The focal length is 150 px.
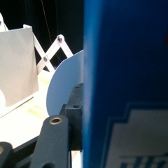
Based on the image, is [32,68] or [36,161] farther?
[32,68]

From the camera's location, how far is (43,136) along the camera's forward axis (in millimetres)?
70

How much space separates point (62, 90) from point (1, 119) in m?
0.19

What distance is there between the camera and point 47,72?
45.6 centimetres

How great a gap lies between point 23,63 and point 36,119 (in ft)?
0.35

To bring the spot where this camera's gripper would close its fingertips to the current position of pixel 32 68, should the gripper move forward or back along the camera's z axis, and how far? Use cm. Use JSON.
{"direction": "forward", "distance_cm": 20.1}

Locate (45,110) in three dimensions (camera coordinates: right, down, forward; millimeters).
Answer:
(-79, 54, 322)

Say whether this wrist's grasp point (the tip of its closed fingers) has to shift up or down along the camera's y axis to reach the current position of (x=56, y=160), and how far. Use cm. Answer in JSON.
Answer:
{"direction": "down", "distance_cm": 2.2}

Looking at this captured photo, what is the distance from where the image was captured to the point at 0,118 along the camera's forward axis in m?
0.30

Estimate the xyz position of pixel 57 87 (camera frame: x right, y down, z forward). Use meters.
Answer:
(-0.029, 0.003, 0.168)

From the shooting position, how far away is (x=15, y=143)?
0.26 metres

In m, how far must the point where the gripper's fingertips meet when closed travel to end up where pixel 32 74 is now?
0.24

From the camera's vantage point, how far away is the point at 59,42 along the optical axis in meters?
0.26

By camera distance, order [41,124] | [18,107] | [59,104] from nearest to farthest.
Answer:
[59,104], [41,124], [18,107]

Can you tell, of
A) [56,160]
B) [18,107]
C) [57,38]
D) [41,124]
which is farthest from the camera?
[18,107]

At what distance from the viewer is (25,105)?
1.091 ft

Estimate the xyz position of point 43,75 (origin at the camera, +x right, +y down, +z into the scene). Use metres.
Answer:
(-0.114, -0.025, 0.442)

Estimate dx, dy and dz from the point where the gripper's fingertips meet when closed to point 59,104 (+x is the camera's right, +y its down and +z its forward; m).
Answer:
(-0.046, 0.016, 0.062)

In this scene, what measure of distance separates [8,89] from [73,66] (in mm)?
171

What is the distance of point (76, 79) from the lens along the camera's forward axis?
0.17m

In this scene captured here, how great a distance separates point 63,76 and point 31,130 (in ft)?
0.52

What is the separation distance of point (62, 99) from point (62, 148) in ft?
0.37

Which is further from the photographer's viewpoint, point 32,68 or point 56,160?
point 32,68

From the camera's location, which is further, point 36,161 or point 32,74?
point 32,74

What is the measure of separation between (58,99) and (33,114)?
0.529 ft

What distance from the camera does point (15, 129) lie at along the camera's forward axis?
27.9 cm

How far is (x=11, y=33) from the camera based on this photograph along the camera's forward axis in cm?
24.9
